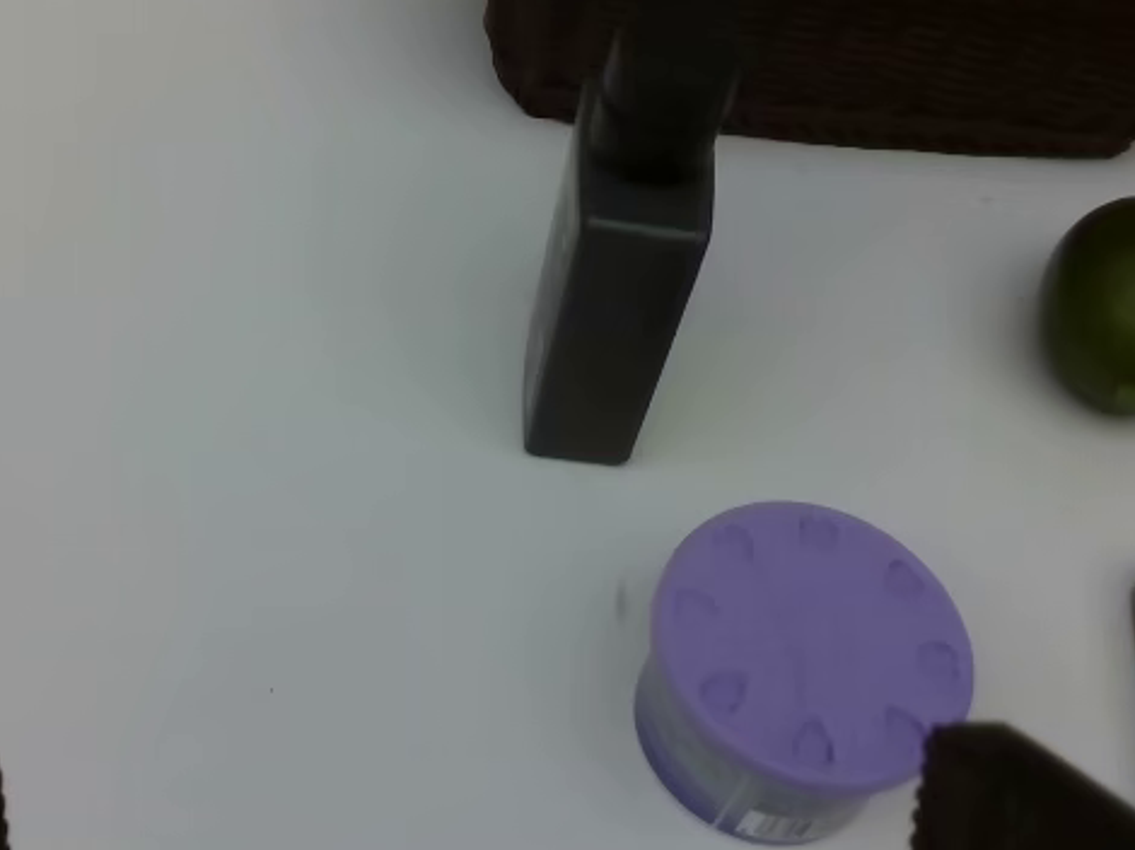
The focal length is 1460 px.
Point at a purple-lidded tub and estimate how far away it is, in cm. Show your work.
Location: (810, 648)
Endpoints: (670, 787), (907, 549)
Apparent size = sqrt((907 - 670)^2 + (787 - 549)^2) = 336 px
Physical size ≈ 8.4 cm
Distance = focal length * physical size / apparent size = 1460 * 8.4 / 336 = 36.5 cm
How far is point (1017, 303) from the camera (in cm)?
49.7
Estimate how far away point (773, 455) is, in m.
0.451
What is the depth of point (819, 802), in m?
0.344
